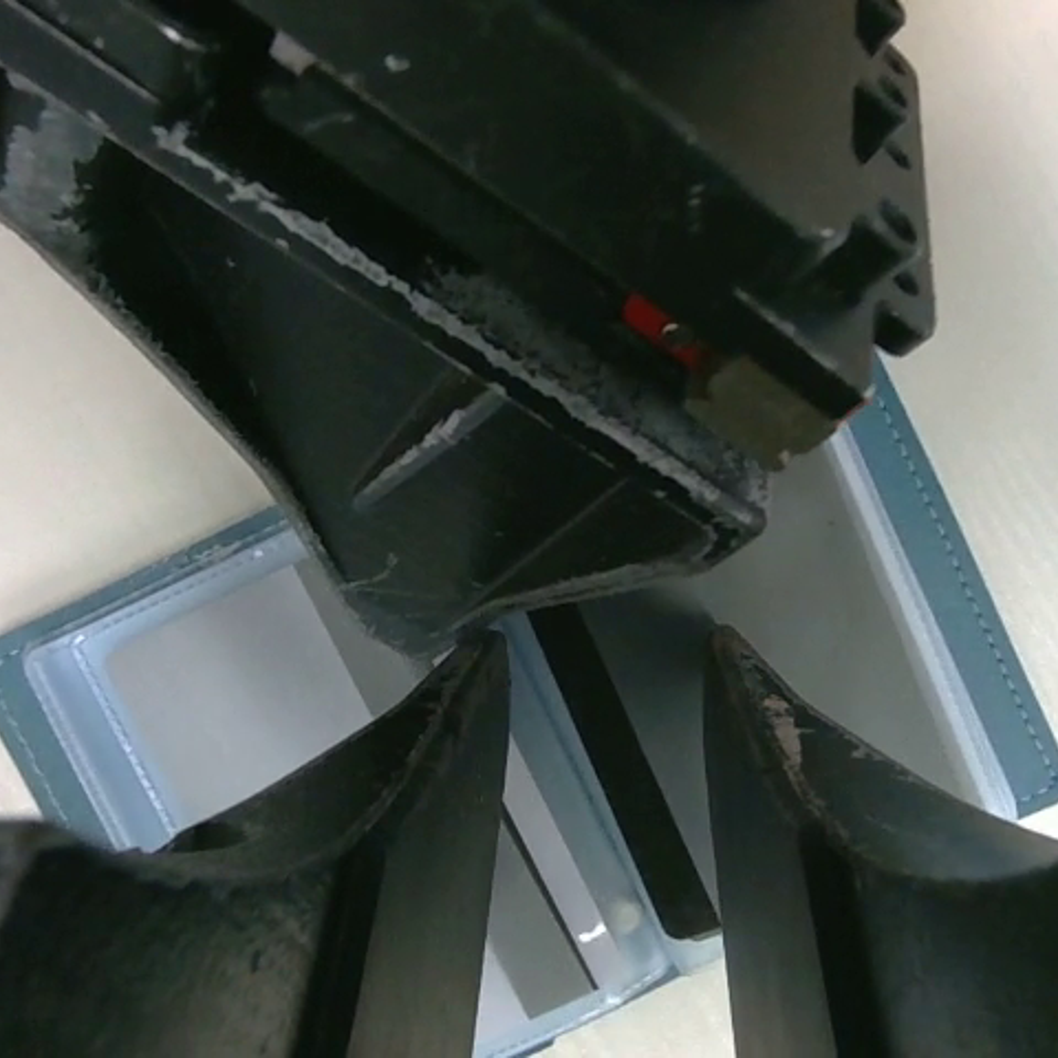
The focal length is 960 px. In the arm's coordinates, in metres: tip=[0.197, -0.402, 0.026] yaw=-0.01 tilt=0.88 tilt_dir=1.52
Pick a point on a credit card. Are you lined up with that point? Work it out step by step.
Credit card: at (629, 776)
Going straight down, the gripper lands at: (601, 648)
Error right in the image ≈ 0.004 m
Error up in the image ≈ -0.021 m
Image right, in the arm's axes = (cos(yaw), sin(yaw)) = (cos(-0.01), sin(-0.01)) = (1.000, -0.010)
Image up, in the arm's axes = (-sin(yaw), cos(yaw)) = (0.010, 1.000)
Move = error right × image right + error up × image up = 0.004 × (1.000, -0.010) + (-0.021) × (0.010, 1.000) = (0.004, -0.021) m
New position = tip + move = (0.197, -0.402) + (0.004, -0.021) = (0.201, -0.423) m
Length of the move = √(0.004² + (-0.021)²) = 0.021 m
Lined up (within 0.02 m)? 0.021 ≥ 0.02, so no
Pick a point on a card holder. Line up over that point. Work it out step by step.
Card holder: at (964, 642)
Going straight down, the gripper lands at: (601, 648)
Error right in the image ≈ 0.060 m
Error up in the image ≈ 0.000 m
Image right, in the arm's axes = (cos(yaw), sin(yaw)) = (cos(-0.01), sin(-0.01)) = (1.000, -0.010)
Image up, in the arm's axes = (-sin(yaw), cos(yaw)) = (0.010, 1.000)
Move = error right × image right + error up × image up = 0.060 × (1.000, -0.010) + 0.000 × (0.010, 1.000) = (0.060, -0.001) m
New position = tip + move = (0.197, -0.402) + (0.060, -0.001) = (0.257, -0.403) m
Length of the move = √(0.060² + (-0.001)²) = 0.060 m
Already lined up (within 0.02 m)? 0.060 ≥ 0.02, so no
